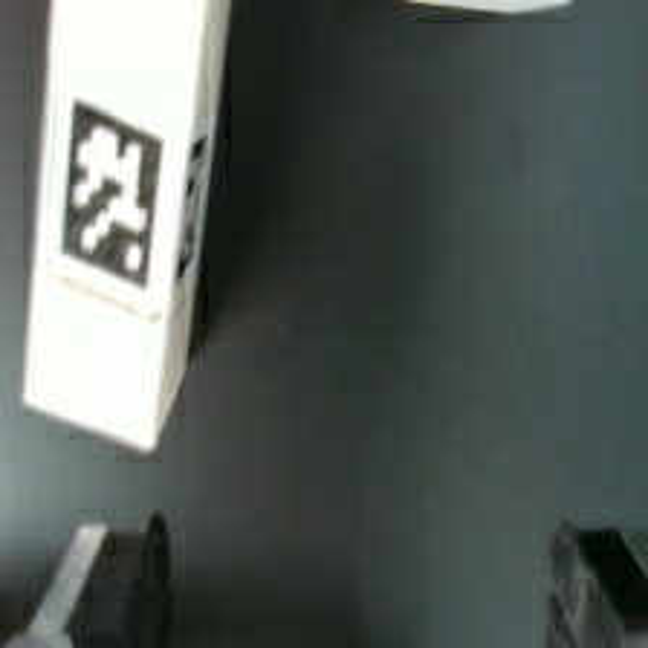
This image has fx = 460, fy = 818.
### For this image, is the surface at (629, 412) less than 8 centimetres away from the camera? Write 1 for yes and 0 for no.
0

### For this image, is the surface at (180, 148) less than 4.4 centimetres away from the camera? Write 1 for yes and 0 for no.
0

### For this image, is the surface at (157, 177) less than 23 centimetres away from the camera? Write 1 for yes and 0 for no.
1

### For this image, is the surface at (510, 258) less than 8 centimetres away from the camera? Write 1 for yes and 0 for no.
0

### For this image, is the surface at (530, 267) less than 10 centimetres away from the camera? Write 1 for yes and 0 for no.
0

